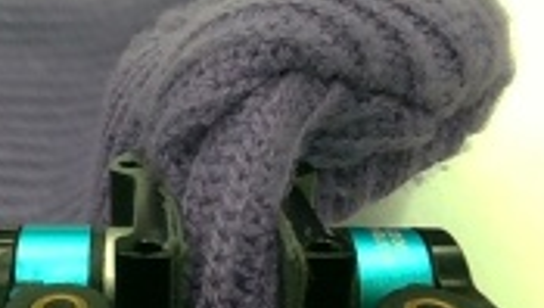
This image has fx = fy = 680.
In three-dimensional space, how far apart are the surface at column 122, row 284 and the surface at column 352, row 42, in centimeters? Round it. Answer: 5
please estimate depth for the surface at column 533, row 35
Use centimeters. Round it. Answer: 22
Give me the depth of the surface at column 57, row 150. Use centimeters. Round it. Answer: 18
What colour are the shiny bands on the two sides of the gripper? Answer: Turquoise blue
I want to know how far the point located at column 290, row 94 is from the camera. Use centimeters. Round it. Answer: 10
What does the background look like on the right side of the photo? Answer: It is a plain, pale surface with a slightly greenish-yellow tint.
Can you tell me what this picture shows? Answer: A black gripper with shiny bands on its sides is pinching a fold of knitted purple-grey fabric.
